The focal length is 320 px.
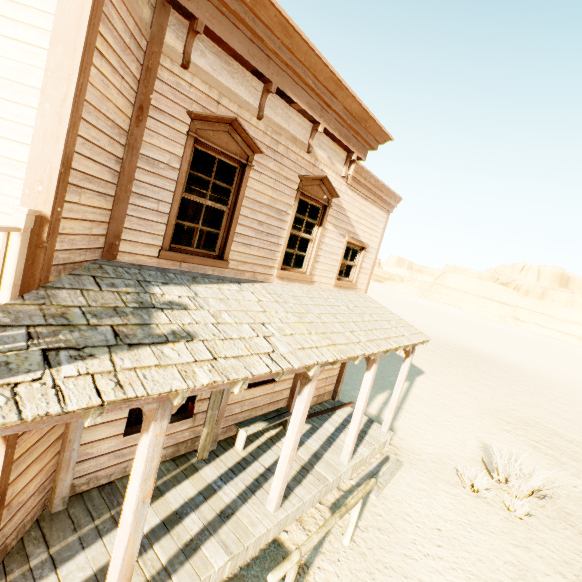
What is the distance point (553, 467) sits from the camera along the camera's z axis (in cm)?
1086

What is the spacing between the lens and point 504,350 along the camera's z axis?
35.5 m

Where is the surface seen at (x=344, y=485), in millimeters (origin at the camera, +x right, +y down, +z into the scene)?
(1193, 4305, 7259)

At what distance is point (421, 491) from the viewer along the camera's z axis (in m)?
7.78

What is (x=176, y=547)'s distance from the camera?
14.8 ft

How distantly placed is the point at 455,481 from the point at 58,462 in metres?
8.93

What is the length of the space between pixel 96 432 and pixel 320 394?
6.33 metres

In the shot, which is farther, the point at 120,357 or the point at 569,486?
the point at 569,486

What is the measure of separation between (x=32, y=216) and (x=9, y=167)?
1.64ft

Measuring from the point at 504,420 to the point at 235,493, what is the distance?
13.3 meters

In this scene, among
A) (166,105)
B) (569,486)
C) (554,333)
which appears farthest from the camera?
(554,333)

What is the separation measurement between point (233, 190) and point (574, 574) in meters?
9.97

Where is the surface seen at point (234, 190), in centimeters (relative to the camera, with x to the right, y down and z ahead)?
(-96, -172, 539)

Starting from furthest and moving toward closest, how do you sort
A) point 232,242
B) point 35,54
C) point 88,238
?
point 232,242 > point 88,238 > point 35,54

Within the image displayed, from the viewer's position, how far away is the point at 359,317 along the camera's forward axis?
24.3 feet

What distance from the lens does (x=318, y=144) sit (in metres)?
6.51

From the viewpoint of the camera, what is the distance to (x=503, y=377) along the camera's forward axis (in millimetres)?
22148

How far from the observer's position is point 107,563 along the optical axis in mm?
4092

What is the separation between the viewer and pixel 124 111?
3.71 metres

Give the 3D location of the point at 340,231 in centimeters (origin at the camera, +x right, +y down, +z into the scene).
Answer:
(126, -152, 805)

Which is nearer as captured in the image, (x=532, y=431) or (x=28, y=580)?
(x=28, y=580)

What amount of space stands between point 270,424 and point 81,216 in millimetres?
5635

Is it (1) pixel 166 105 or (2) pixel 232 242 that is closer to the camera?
(1) pixel 166 105
